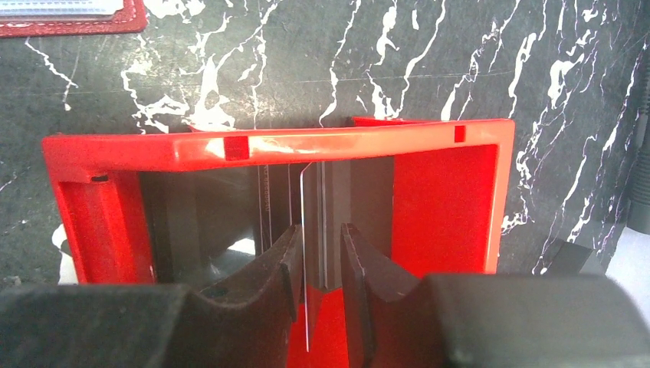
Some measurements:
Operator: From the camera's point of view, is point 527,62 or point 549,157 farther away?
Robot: Point 549,157.
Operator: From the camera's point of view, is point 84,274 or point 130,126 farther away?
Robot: Point 130,126.
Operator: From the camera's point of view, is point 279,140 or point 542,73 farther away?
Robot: Point 542,73.
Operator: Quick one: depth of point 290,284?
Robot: 0.104 m.
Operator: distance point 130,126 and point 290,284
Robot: 0.106 m.
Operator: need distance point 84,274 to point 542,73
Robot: 0.335 m.
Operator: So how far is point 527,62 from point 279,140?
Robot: 0.254 m.
